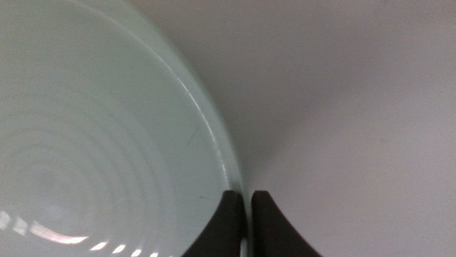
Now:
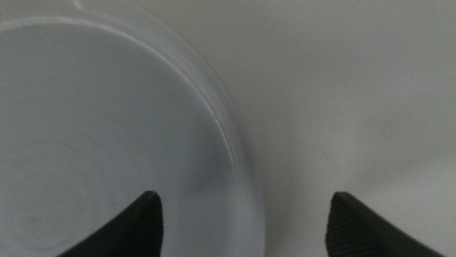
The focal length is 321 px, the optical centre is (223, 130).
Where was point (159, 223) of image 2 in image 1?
on the gripper
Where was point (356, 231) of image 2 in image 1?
on the gripper
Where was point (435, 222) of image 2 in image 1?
out of view
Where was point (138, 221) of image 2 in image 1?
on the gripper
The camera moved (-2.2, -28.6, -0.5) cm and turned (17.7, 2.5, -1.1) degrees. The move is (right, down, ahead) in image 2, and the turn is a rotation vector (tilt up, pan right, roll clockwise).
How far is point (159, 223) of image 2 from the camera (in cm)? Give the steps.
Match in image 1: it moves with the camera, so can't triangulate
Depth ≈ 11.5 cm
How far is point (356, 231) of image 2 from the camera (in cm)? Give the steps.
Match in image 1: it moves with the camera, so can't triangulate
Depth ≈ 9.5 cm
